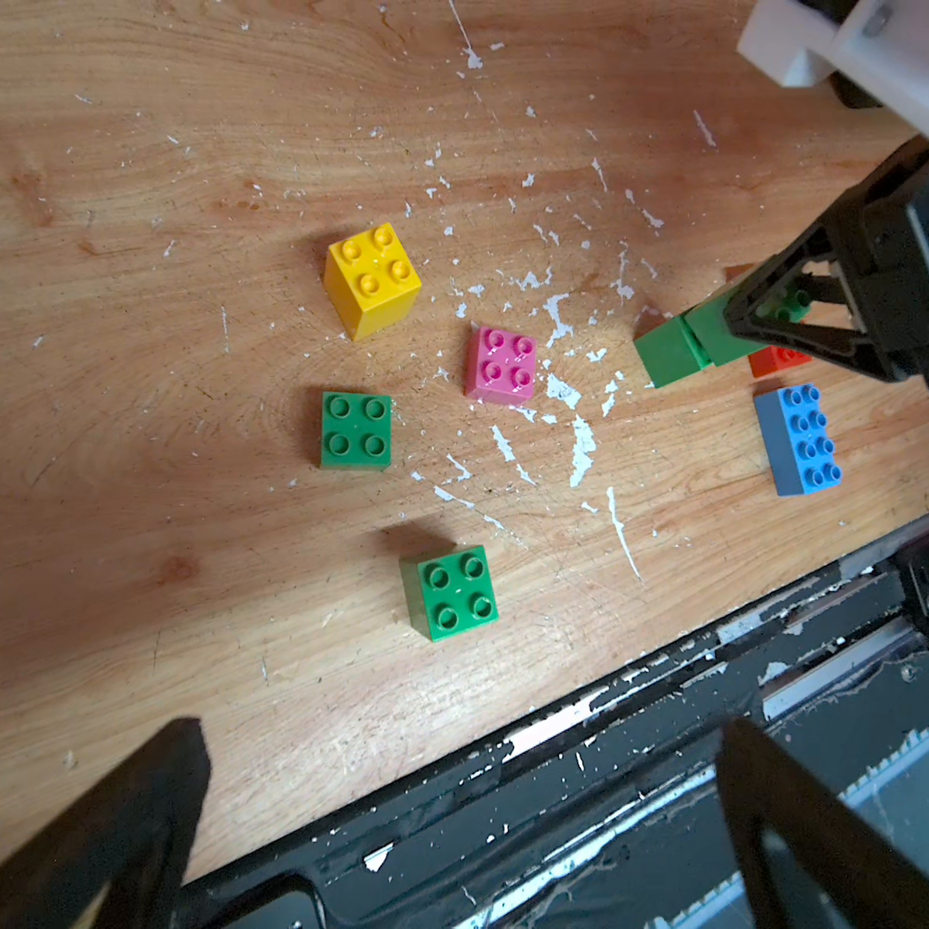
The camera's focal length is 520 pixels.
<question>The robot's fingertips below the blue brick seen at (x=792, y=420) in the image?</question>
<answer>yes</answer>
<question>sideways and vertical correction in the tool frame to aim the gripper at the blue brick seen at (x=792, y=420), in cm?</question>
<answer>right by 20.7 cm and down by 4.2 cm</answer>
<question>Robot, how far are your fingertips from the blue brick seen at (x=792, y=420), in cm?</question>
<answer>31.4 cm</answer>
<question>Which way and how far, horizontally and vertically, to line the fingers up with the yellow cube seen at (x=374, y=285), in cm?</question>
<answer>left by 3.7 cm and up by 4.5 cm</answer>
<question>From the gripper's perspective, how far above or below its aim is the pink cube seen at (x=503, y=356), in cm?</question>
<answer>up by 0.8 cm</answer>
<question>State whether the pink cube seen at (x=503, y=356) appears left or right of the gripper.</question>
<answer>right</answer>
